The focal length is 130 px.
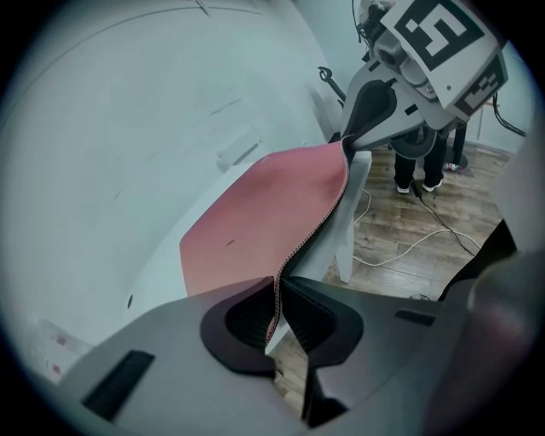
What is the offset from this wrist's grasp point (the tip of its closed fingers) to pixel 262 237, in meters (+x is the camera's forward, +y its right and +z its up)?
(0.063, -0.023, 0.025)

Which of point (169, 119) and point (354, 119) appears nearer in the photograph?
point (354, 119)

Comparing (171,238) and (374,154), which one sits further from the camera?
(374,154)

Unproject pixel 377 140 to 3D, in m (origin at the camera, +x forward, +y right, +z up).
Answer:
(0.101, 0.109, 0.080)

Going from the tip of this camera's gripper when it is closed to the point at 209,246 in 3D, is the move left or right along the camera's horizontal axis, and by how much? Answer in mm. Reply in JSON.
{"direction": "left", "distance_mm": 127}

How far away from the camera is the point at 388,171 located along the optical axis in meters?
0.98

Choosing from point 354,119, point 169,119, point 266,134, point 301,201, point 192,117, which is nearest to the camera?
point 354,119

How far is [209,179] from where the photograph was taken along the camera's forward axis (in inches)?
27.68

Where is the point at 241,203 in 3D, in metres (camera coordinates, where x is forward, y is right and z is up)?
(0.263, -0.067, 0.026)

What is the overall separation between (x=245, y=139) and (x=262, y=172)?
0.61 meters

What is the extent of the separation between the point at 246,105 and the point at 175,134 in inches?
21.70

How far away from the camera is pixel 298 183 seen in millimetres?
216

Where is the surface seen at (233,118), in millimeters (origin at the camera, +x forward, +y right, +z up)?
(720, -267, 656)

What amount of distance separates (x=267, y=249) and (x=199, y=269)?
0.429 feet

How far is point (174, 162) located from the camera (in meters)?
0.55

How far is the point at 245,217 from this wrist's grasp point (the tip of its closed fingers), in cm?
13.6

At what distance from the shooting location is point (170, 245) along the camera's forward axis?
0.37m

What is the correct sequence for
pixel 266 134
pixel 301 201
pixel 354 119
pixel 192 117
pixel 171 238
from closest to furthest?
pixel 354 119 < pixel 301 201 < pixel 171 238 < pixel 192 117 < pixel 266 134

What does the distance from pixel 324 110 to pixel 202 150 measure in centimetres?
197.4

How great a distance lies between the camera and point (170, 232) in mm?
457

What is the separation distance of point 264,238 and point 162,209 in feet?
2.24

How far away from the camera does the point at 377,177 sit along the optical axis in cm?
100.9

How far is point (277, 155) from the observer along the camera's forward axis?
1.207ft

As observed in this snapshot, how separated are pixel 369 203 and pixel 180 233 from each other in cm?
122.4

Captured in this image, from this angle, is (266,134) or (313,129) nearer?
(266,134)

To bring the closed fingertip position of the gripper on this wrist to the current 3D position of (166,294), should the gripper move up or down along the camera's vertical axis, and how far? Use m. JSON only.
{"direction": "down", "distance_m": 0.124}

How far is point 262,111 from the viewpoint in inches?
33.90
